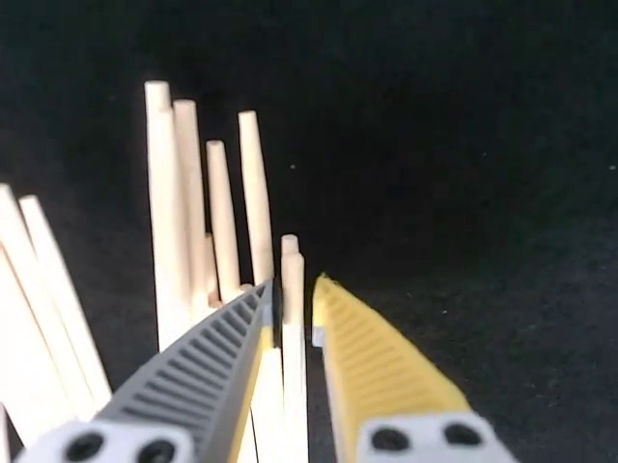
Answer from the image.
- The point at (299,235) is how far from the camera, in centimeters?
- About 12.2 cm.
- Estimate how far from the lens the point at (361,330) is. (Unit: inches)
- About 4.1 in.
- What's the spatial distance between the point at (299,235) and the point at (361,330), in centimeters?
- About 3.2 cm.
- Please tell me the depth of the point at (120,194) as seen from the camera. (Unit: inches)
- About 4.6 in.
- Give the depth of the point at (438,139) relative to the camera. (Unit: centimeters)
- About 11.0 cm.
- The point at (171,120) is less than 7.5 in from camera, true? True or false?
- True.
